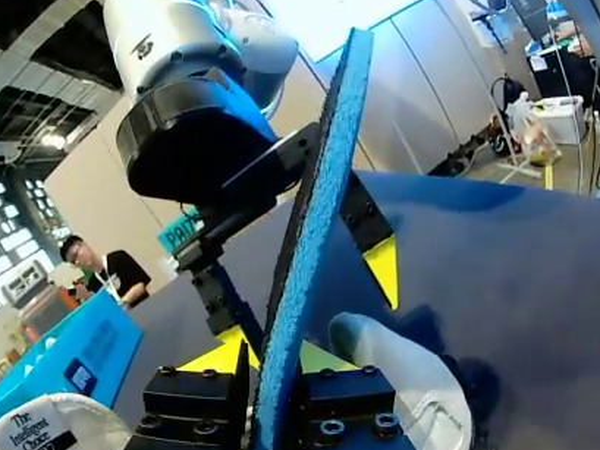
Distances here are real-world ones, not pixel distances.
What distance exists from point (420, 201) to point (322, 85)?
1731mm

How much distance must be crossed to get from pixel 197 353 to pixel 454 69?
2.59 metres

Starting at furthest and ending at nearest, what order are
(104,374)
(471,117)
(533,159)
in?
1. (471,117)
2. (533,159)
3. (104,374)

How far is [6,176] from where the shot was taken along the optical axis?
460.8 cm

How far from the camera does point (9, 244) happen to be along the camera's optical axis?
430.6 cm

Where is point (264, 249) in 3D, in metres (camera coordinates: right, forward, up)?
(-0.075, 0.662, -0.054)

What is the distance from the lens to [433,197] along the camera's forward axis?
0.41m

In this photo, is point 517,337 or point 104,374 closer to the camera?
point 517,337

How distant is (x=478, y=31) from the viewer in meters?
1.98

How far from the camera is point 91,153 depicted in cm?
202.4

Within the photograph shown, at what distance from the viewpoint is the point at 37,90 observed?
162.80 inches

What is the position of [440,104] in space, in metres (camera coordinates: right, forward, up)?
(1.118, 2.118, 0.924)

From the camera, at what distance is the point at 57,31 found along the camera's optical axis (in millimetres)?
3594

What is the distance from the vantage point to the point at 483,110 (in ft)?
7.19

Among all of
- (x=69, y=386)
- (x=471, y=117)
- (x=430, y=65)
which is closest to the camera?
(x=69, y=386)

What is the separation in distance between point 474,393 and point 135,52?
332 mm

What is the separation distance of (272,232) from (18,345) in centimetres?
663.8

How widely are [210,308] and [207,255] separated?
35 millimetres

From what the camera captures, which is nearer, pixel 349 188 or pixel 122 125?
pixel 122 125

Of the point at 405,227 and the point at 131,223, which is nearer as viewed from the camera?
the point at 405,227

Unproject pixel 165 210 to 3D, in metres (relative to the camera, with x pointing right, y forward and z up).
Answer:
(-1.046, 2.251, 0.113)

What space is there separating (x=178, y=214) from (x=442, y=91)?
2.29 m

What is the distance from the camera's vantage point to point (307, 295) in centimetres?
7.8
